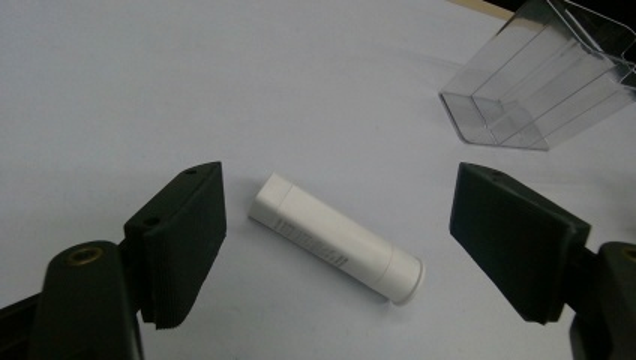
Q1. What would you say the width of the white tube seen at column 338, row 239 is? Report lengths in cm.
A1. 2.4cm

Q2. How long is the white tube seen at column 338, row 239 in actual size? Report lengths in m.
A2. 0.088m

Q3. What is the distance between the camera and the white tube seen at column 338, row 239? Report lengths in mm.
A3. 156mm

